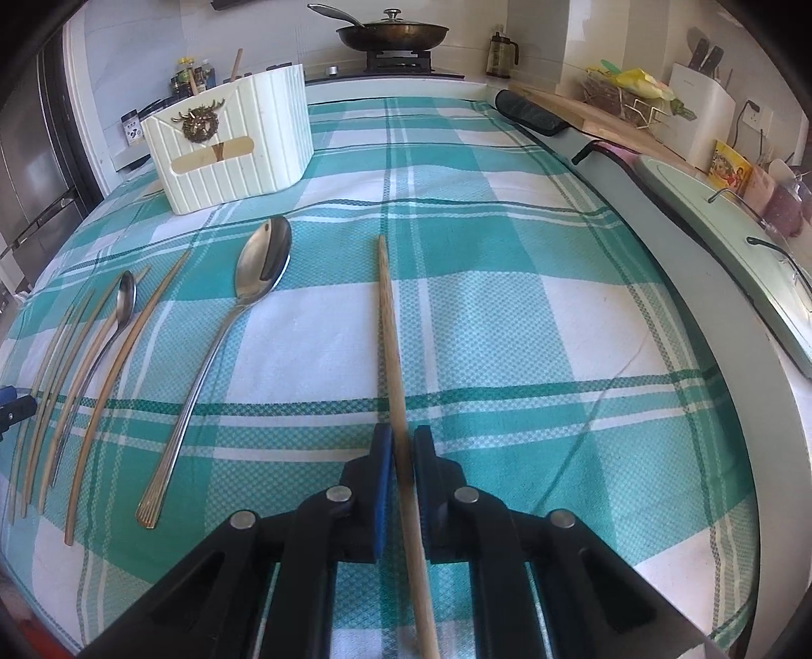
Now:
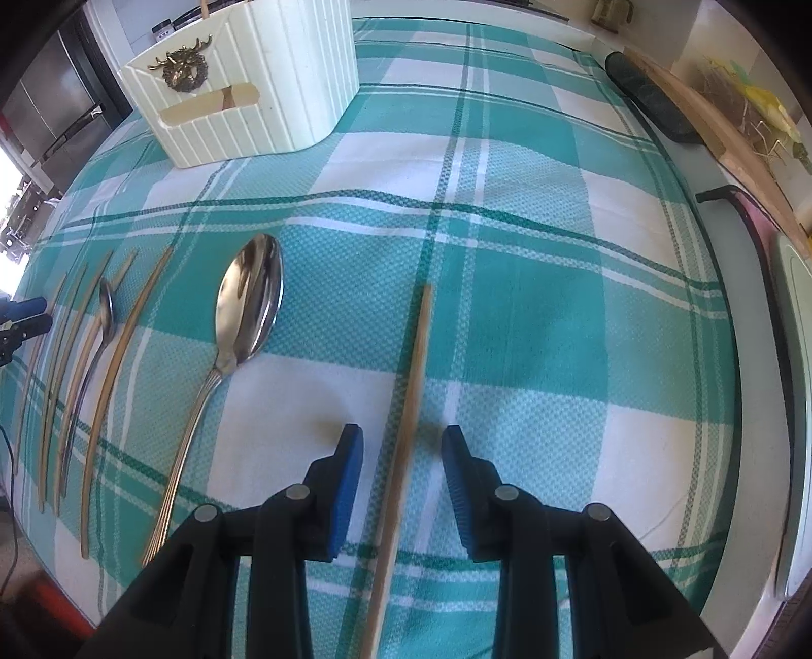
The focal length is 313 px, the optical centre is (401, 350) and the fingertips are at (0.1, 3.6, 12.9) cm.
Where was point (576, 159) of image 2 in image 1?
[477, 167]
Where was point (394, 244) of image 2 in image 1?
[361, 222]
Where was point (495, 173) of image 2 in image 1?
[420, 182]
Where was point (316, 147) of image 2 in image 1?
[292, 188]
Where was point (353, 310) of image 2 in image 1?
[341, 257]
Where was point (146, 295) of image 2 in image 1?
[168, 282]
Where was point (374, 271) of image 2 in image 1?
[351, 237]
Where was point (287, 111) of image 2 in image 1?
[273, 159]
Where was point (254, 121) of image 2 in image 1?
[248, 167]
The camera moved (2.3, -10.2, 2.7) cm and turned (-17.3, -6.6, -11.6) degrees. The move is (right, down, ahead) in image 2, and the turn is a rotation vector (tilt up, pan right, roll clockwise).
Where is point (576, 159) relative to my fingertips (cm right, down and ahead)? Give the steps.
Match in image 1: (477, 167)
Lens distortion: large, but it mostly cancels out here
Corrected for the turn = (477, 167) rotated by (17.3, 6.6, 11.6) degrees = (603, 25)
Disparity in y = 25 - 159 = -134 px
Pixels from centre = 25 - 350 = -325 px
Depth = (focal length · move down - pixels from centre · move ahead) / disparity = (313 · (-10.2) - (-325) · 2.7) / (-134) = (-3192.6 - (-877.5)) / (-134) = -2315.1 / (-134) = 17.3 cm
Right of the camera ≈ 13.1 cm
Down from the camera ≈ -14.3 cm
From the fingertips = (right, down, depth) - fingertips = (13.1, -14.3, 17.3) - (0.1, 3.6, 12.9) = (13.0, -17.9, 4.4) cm
Would closing now pinch that exact spot? no
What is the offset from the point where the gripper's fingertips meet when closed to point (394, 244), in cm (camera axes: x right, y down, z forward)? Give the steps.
Match in image 1: (361, 222)
Lens distortion: too large to triangulate
Estimated depth ≈ 15.1 cm
Right of the camera ≈ -0.3 cm
Down from the camera ≈ -5.4 cm
From the fingertips = (right, down, depth) - fingertips = (-0.3, -5.4, 15.1) - (0.1, 3.6, 12.9) = (-0.4, -9.0, 2.2) cm
Would closing now pinch that exact spot? no
